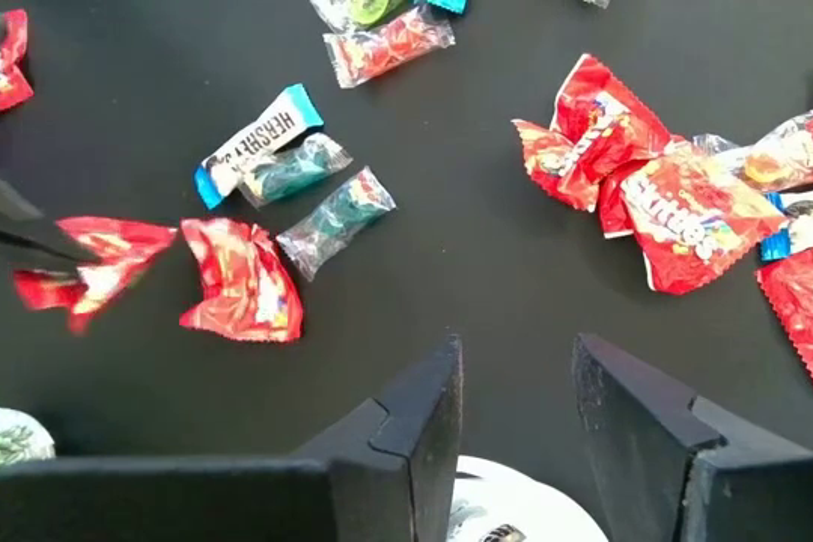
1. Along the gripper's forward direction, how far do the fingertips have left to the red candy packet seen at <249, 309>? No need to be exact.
17 centimeters
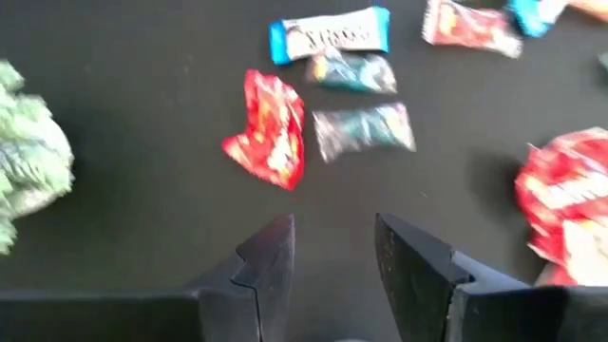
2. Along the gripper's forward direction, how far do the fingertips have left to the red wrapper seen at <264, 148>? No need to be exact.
14 centimeters
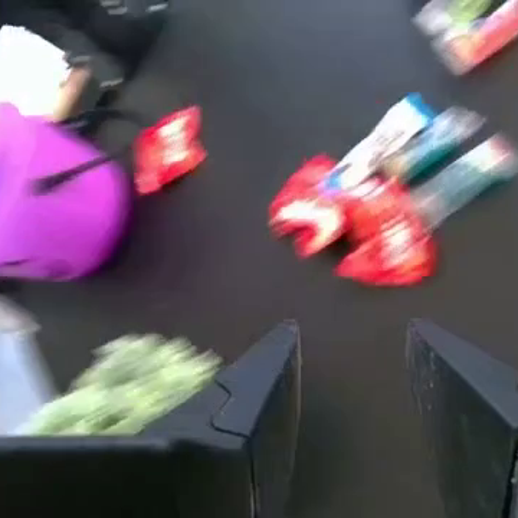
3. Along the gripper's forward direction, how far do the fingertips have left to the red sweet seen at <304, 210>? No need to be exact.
27 centimeters
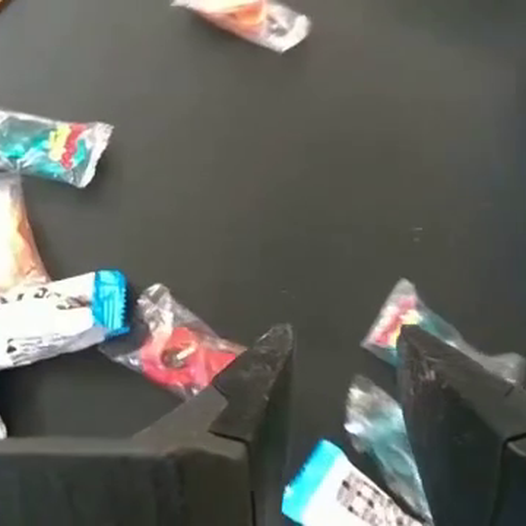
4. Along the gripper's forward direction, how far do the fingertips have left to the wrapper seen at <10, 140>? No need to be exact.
14 centimeters
